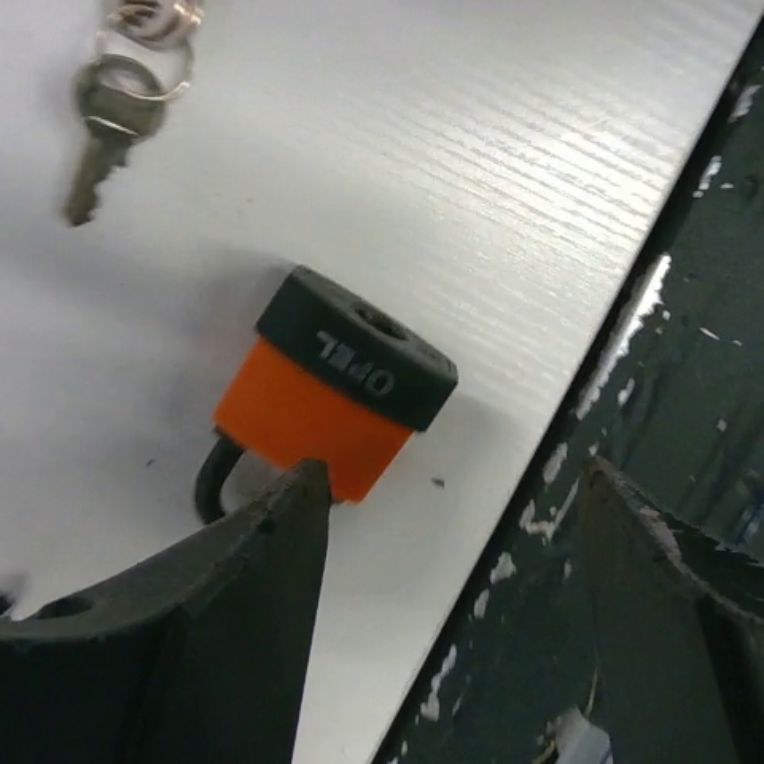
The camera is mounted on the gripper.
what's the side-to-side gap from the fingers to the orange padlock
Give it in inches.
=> 0.9 left
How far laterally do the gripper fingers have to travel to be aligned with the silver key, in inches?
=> 3.0 left
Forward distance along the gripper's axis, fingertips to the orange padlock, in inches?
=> 0.7
